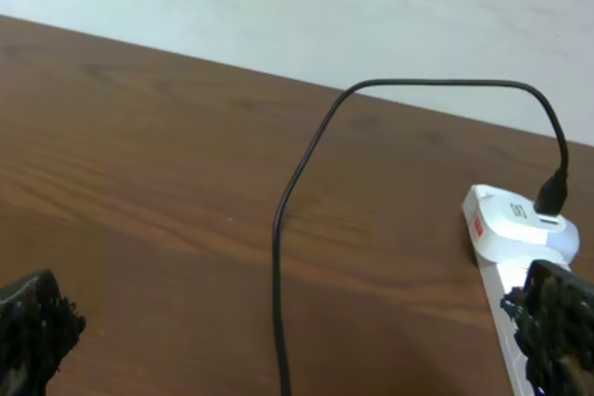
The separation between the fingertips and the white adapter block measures 28.2 cm.
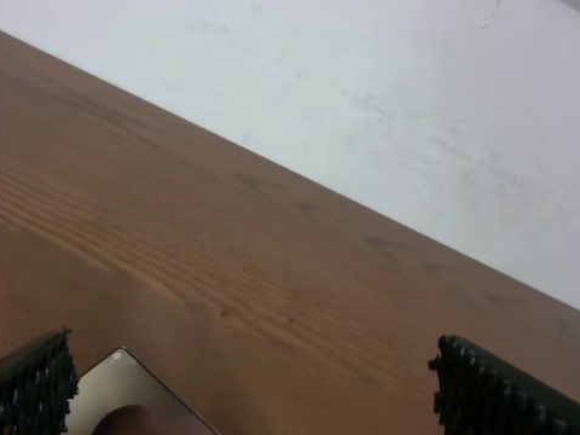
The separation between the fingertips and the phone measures 17.1 cm.
